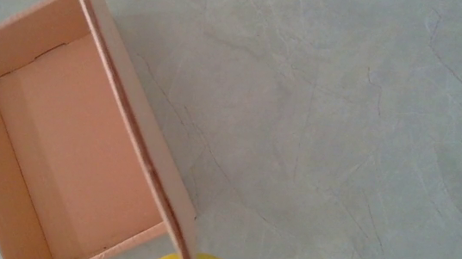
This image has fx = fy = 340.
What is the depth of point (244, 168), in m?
0.212
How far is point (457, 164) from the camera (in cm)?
19.2
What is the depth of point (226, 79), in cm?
21.9
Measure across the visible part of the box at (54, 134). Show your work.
Real span ≈ 15.2 cm
Endpoints: (6, 21), (107, 257)
Apparent span = √((107 − 6)² + (257 − 21)²) = 257 px
